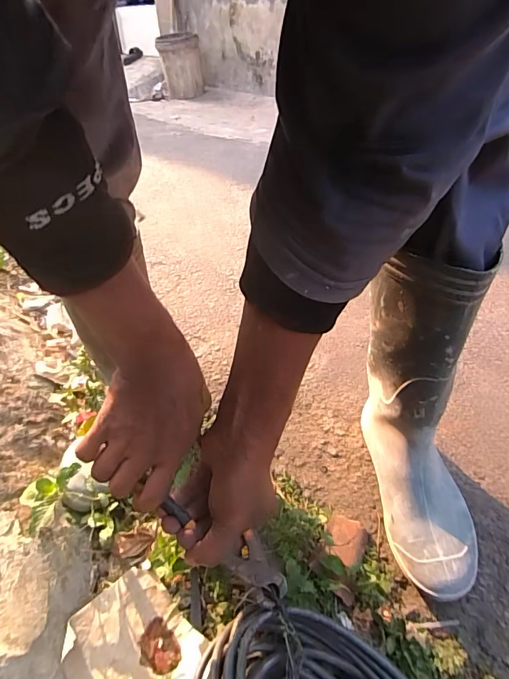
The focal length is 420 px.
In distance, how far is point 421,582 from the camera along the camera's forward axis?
43.4 cm

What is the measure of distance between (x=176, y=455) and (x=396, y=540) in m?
0.272

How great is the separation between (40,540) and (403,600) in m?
0.419

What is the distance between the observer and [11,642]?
0.404m

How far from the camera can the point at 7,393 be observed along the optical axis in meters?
0.680

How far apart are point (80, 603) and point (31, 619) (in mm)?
55

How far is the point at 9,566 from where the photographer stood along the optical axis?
454 mm

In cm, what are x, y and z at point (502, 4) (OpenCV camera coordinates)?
(10.3, -13.8, 17.1)

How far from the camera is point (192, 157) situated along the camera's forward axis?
2.015m

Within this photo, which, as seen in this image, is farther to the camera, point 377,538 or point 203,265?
point 203,265

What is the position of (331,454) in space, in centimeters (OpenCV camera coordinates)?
(11.1, 16.7, 60.3)

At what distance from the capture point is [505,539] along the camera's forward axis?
47.8cm

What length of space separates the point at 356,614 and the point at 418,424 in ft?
0.733

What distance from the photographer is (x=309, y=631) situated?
397 mm

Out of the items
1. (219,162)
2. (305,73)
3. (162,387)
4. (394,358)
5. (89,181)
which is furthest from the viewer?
(219,162)

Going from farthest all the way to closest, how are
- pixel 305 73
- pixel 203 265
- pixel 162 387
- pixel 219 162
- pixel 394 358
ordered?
pixel 219 162 → pixel 203 265 → pixel 394 358 → pixel 162 387 → pixel 305 73

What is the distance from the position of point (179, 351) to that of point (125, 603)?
1.034 feet

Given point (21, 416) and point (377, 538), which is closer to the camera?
point (377, 538)

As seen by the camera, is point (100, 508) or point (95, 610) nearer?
point (95, 610)

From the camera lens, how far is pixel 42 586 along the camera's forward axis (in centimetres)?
45.6

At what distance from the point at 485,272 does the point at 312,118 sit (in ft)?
0.625

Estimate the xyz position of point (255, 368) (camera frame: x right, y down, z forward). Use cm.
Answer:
(0.1, 2.3, 33.5)

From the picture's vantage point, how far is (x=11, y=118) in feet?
0.695
